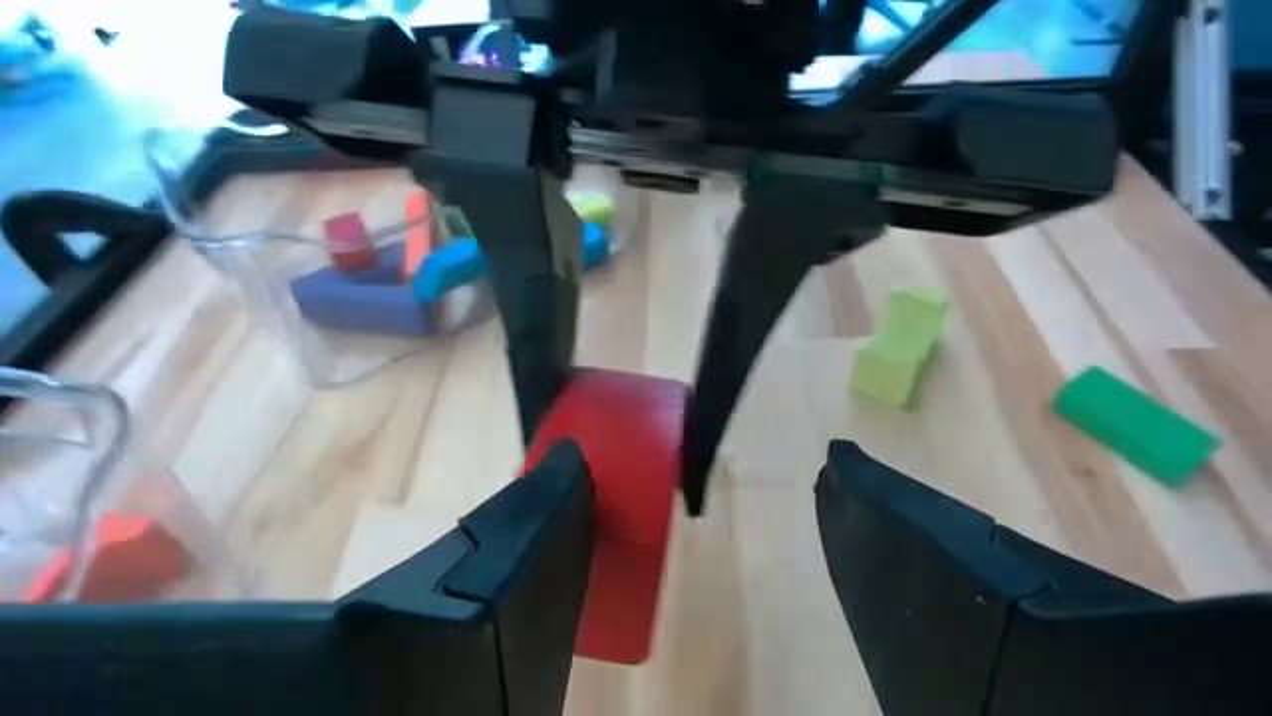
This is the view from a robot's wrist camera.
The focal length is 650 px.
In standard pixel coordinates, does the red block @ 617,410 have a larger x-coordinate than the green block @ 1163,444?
no

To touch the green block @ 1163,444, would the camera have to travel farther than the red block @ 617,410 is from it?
yes

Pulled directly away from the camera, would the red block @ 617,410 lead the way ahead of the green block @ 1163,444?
no

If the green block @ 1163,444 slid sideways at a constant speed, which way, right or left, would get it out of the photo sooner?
right

